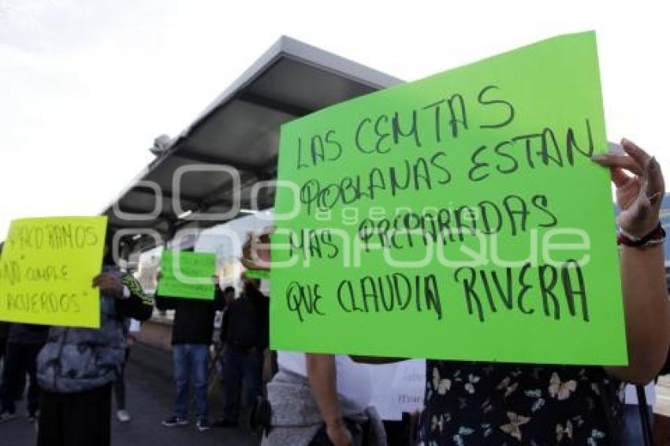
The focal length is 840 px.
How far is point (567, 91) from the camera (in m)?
1.357
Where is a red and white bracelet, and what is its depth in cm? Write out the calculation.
Position in the image: (644, 240)
Edges: (616, 241), (664, 236)
Apparent size = √((664 - 616)² + (241 - 236)²) = 48 px
Actual size ≈ 7.5 cm
Distance = focal length × actual size / apparent size = 840 × 7.5 / 48 = 131.2 cm
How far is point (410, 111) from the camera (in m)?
1.526
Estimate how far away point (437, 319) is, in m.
1.416
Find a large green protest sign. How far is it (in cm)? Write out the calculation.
Position in the image: (454, 218)
Edges: (274, 275), (605, 171)
Apparent size = √((605 - 274)² + (275 - 171)²) = 347 px
Actual size ≈ 59.0 cm
Distance = focal length × actual size / apparent size = 840 × 59.0 / 347 = 142.8 cm
